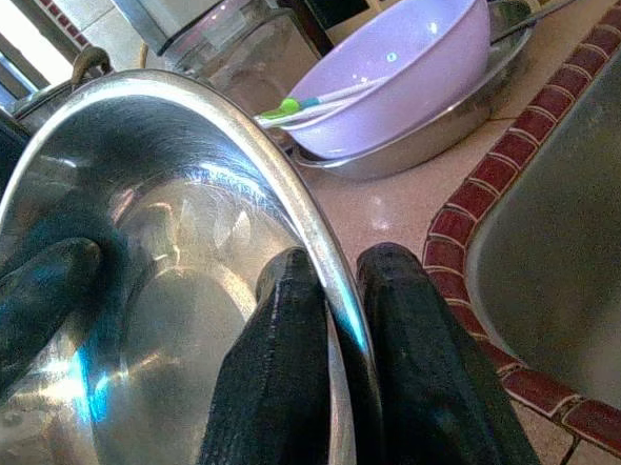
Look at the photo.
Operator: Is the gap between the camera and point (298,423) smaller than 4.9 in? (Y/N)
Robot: Y
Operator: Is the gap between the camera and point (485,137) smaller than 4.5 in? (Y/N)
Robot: N
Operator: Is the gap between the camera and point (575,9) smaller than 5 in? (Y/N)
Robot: N
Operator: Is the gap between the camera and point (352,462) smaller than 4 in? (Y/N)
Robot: Y
